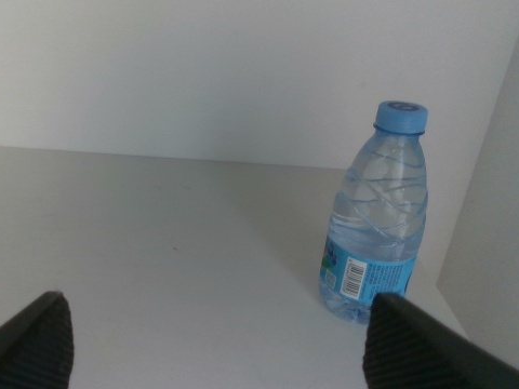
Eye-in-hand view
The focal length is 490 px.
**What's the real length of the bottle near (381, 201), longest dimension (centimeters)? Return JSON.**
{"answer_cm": 16.4}

